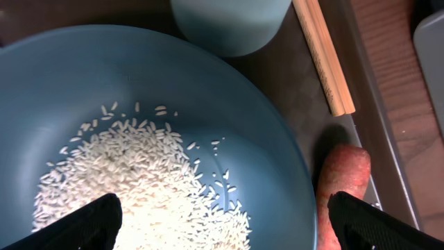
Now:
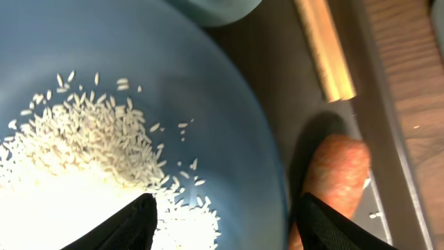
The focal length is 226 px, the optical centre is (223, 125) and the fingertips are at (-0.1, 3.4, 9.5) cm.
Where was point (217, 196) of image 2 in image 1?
[247, 199]
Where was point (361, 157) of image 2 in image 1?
[364, 163]
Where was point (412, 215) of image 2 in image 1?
[404, 203]
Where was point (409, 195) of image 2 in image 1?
[402, 188]
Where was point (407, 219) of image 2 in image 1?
[400, 206]
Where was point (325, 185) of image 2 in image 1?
[338, 186]
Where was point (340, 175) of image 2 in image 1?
[349, 177]
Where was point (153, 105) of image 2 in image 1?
[189, 127]
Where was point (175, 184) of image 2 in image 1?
[211, 192]
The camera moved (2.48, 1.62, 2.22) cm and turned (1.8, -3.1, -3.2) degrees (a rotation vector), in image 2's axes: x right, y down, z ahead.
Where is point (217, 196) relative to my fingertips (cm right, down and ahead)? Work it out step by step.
In image 1: (247, 199)
Lens distortion: small
Corrected for the turn = (247, 199) rotated by (-1.8, 3.1, 3.2) degrees = (255, 209)
Shift in x = 255 - 217 = 38 px
Pixels from centre = 255 - 223 = 32 px
Depth = (focal length * move right - pixels from centre * move ahead) / shift = (226 * 2.48 - 32 * 2.22) / 38 = (560.48 - 71.04) / 38 = 489.44 / 38 = 12.9 cm
Right of the camera = (x - centre x) * depth / focal length = (217 - 223) * 12.9 / 226 = -0.3 cm
Down from the camera = (y - centre y) * depth / focal length = (196 - 125) * 12.9 / 226 = 4.1 cm
From the fingertips = (right, down, depth) - fingertips = (-0.3, 4.1, 12.9) - (-0.1, 3.4, 9.5) = (-0.2, 0.7, 3.4) cm
Is that point where the fingertips would close? no
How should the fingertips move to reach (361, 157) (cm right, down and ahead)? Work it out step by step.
In image 1: (364, 163)
Lens distortion: small
Corrected for the turn = (364, 163) rotated by (-1.8, 3.1, 3.2) degrees = (380, 180)
Shift in y = 180 - 157 = 23 px
Pixels from centre = 180 - 125 = 55 px
Depth = (focal length * move down - pixels from centre * move ahead) / shift = (226 * 1.62 - 55 * 2.22) / 23 = (366.12 - 122.1) / 23 = 244.02 / 23 = 10.6 cm
Right of the camera = (x - centre x) * depth / focal length = (361 - 223) * 10.6 / 226 = 6.5 cm
Down from the camera = (y - centre y) * depth / focal length = (157 - 125) * 10.6 / 226 = 1.5 cm
From the fingertips = (right, down, depth) - fingertips = (6.5, 1.5, 10.6) - (-0.1, 3.4, 9.5) = (6.6, -1.9, 1.1) cm
Is that point where the fingertips would close? no
